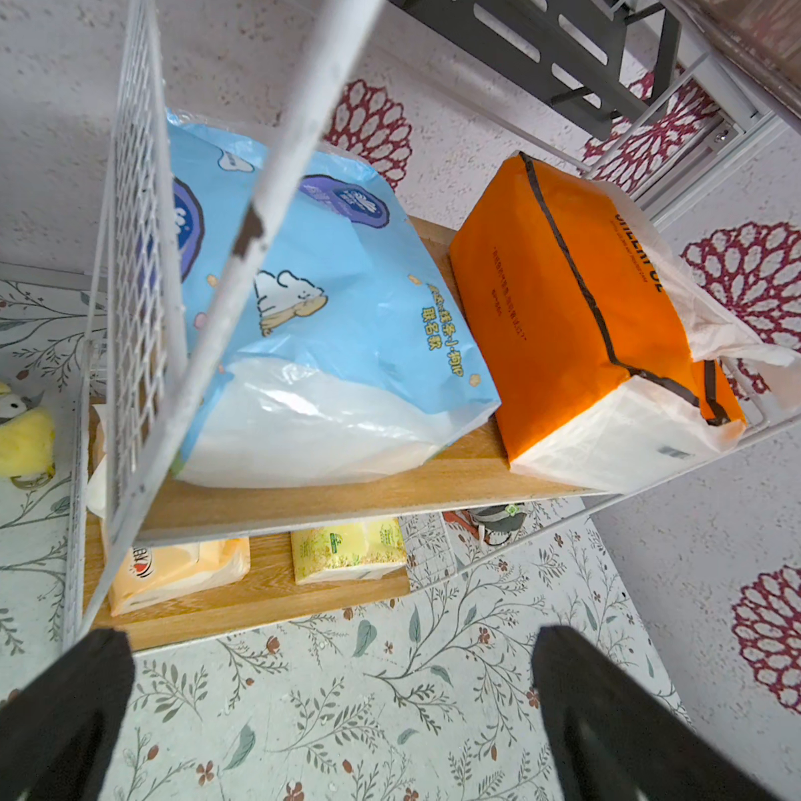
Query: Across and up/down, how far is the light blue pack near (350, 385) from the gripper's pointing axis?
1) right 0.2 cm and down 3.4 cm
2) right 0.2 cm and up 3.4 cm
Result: 2
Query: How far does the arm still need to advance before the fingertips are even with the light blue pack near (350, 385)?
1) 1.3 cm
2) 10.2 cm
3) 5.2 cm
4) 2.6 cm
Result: 3
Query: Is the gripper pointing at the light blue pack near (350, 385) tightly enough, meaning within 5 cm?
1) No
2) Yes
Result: 2
